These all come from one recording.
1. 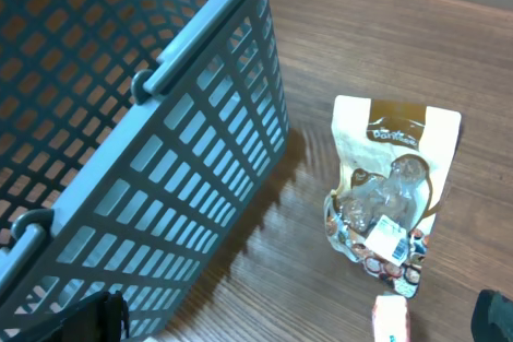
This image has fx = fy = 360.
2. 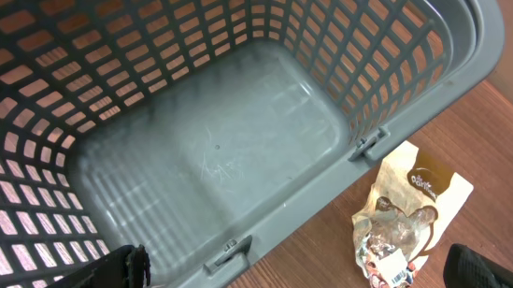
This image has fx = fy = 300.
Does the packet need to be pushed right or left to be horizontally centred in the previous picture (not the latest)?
left

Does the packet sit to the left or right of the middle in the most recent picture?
right

